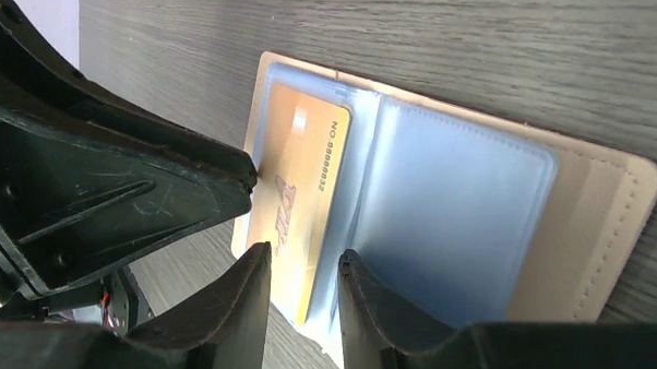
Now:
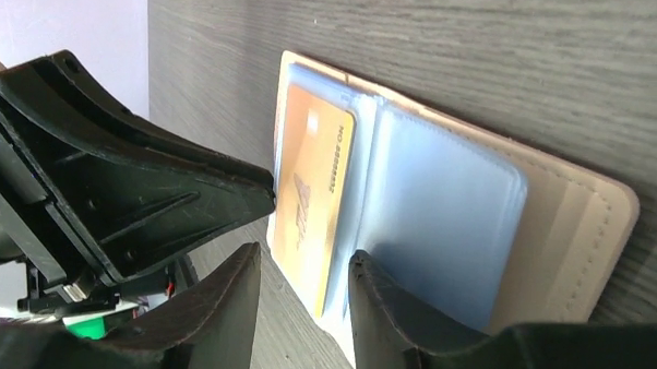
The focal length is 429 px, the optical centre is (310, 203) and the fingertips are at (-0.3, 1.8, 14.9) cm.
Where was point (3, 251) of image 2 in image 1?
out of view
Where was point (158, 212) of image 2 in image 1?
[99, 205]
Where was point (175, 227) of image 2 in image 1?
[121, 226]
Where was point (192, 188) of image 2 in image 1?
[146, 176]
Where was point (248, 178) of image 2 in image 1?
[218, 167]
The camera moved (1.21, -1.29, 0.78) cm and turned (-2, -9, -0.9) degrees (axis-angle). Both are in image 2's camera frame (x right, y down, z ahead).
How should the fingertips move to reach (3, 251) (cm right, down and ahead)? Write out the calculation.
Match in image 1: out of view, so can't triangulate
Depth ≈ 19.4 cm
Right of the camera ≈ -14.1 cm
Down from the camera ≈ 2.2 cm
Offset = (right, down, depth) - fingertips = (-14.1, 2.2, 19.4) - (-0.3, 1.8, 14.9) = (-13.8, 0.4, 4.5) cm
Would closing now pinch that exact spot? no
